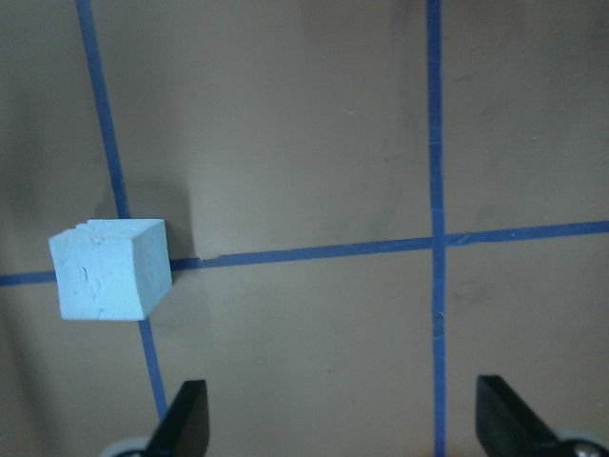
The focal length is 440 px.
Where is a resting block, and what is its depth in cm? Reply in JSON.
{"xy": [112, 273], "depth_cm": 29.9}
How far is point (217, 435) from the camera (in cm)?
40.2
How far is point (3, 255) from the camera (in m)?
0.367
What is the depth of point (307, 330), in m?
0.371
